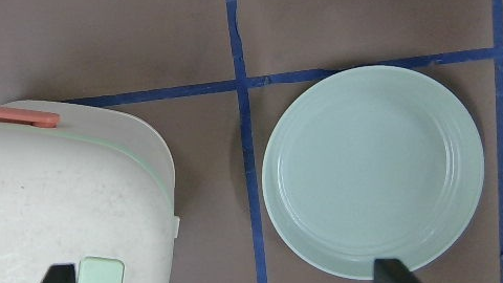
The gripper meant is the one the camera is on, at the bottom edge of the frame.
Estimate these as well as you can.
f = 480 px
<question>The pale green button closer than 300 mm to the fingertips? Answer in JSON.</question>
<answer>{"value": true}</answer>
